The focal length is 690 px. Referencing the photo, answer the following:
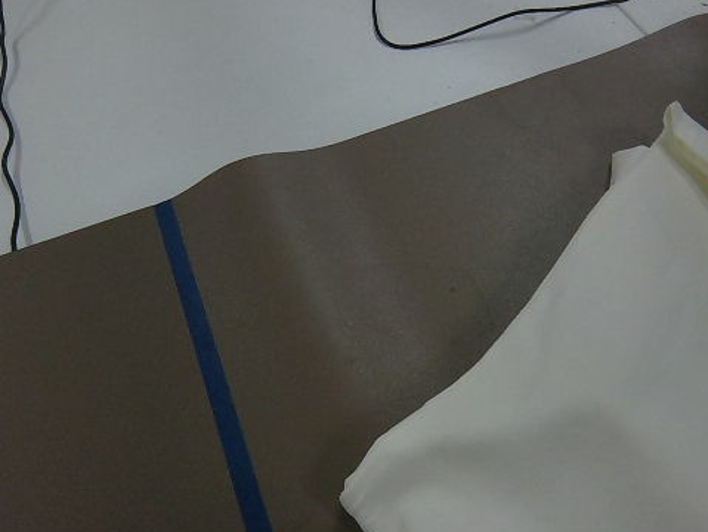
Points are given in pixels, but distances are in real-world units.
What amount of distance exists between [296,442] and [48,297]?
0.504 feet

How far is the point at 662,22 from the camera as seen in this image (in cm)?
59.0

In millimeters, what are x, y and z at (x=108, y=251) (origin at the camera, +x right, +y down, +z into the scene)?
(-128, -7, 366)

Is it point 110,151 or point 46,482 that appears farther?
point 110,151

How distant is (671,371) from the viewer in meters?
0.30

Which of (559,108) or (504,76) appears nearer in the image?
(559,108)

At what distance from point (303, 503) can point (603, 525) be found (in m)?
0.12

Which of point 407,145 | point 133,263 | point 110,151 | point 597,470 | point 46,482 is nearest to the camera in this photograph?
point 597,470

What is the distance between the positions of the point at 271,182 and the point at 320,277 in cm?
6.9

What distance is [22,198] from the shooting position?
1.775 ft

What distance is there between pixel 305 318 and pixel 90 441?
0.361 ft

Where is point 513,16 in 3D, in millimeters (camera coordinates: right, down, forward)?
(141, -220, 611)

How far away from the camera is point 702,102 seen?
15.28 inches

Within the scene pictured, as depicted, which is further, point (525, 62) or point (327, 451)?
point (525, 62)

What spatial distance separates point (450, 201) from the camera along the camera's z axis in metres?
0.36

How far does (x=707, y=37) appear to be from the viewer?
416 mm

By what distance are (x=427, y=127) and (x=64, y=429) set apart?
24.6 cm

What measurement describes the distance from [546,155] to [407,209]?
0.08 metres

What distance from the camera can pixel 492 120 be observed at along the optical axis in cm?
39.5

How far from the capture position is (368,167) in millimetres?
383

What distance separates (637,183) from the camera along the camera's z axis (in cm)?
34.6

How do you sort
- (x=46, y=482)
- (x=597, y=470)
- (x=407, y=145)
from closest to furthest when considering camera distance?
(x=597, y=470) < (x=46, y=482) < (x=407, y=145)

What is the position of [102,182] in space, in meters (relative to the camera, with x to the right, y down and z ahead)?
(-0.194, -0.064, 0.543)
